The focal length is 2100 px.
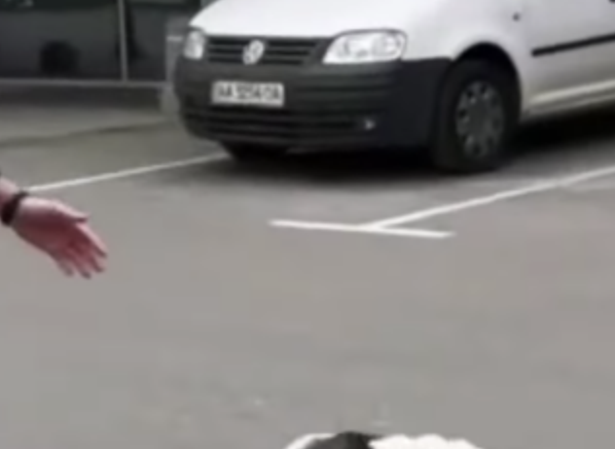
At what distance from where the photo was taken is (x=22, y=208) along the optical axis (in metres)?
3.96

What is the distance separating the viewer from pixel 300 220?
36.6ft

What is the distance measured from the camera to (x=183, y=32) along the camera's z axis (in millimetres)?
15055

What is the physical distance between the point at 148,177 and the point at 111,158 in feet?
3.70

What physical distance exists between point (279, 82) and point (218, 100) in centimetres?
52

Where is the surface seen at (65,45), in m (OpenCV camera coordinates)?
(-2.24, -1.65, 19.36)

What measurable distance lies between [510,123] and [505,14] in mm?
695

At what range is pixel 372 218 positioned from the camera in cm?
1111

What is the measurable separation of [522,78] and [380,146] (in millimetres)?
1103

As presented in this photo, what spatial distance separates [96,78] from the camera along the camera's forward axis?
62.7ft

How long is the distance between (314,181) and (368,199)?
30.8 inches

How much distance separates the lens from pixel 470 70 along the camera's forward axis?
1259 cm

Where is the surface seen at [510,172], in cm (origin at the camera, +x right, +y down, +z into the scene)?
(123, -32, 1278)

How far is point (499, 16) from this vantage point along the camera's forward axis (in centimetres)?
1270

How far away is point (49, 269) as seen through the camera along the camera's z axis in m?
9.83

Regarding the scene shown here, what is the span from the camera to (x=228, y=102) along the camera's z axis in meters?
12.7

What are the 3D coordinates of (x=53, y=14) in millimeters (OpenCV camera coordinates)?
(-2350, -1945, 19410)
